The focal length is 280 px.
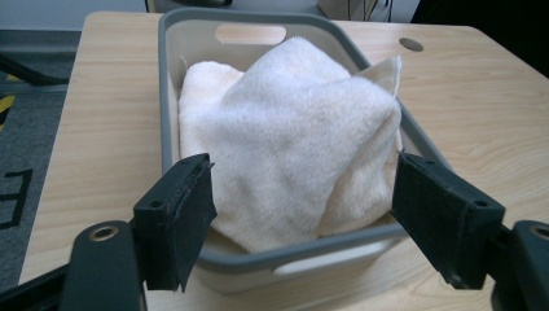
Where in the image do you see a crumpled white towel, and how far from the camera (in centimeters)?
[291,143], 17.2 centimeters

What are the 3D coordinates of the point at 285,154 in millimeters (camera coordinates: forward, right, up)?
(173, 7, 1)

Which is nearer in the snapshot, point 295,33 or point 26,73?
point 295,33

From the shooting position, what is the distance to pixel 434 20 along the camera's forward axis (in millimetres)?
1337

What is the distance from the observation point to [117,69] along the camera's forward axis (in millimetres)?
342

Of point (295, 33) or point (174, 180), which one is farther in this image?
point (295, 33)

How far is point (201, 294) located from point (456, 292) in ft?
0.693

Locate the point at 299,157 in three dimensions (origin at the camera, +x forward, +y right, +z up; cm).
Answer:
(16.9, 1.5, -0.1)

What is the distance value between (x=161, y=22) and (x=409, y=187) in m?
0.265

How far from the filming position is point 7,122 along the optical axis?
94.9 cm

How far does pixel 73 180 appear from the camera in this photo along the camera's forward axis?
0.241m

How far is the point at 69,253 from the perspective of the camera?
0.206 metres

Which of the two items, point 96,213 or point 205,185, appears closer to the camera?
point 205,185

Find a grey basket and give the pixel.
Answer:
(168, 83)

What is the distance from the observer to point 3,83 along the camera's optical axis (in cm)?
104.7

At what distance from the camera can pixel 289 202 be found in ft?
0.565

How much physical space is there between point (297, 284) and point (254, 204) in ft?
0.287

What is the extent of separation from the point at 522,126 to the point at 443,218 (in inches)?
18.88

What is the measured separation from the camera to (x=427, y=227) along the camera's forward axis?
8.3 centimetres
